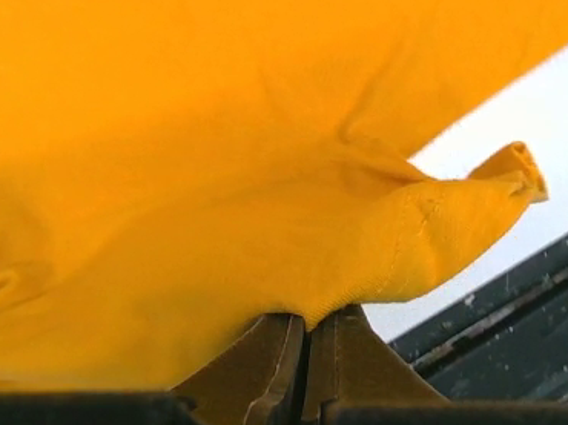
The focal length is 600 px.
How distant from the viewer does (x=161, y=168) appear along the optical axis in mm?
235

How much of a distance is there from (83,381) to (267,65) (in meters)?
0.133

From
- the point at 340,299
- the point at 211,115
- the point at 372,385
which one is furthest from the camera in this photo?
the point at 211,115

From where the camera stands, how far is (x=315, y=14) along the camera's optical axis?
0.792 ft

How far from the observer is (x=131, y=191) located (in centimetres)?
23.4

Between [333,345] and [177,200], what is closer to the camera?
[333,345]

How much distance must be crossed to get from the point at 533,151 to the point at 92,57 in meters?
0.201

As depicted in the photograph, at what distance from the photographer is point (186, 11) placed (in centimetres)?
22.9

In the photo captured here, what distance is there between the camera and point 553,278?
30.4cm

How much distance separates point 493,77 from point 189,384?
23.1cm

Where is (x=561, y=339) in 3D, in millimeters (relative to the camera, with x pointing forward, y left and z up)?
(310, -150, -69)

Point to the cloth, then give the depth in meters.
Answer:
[204,151], 0.238 meters

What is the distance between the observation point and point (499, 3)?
10.42 inches

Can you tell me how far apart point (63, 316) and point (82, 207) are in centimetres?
4.0

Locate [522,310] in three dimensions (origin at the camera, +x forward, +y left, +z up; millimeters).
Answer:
(302, -124, -51)

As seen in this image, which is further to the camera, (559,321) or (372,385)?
(559,321)

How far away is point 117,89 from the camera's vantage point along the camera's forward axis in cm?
22.6

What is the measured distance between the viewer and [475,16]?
26.2 centimetres
